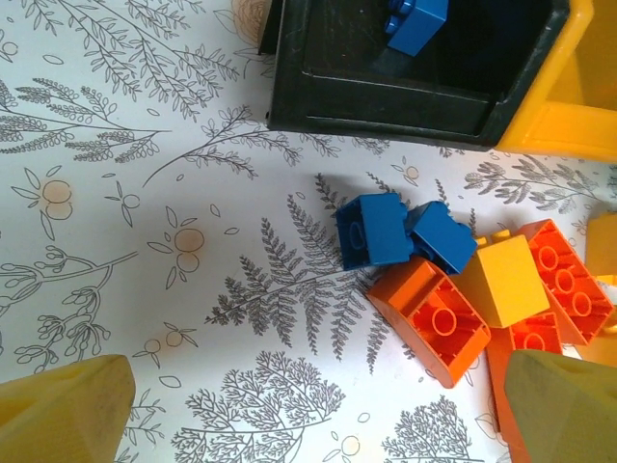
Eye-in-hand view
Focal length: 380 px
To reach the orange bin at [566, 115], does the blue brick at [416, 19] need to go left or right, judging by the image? Right.
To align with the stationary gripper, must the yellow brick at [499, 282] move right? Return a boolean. False
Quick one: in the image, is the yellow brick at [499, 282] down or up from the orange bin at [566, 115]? Down.
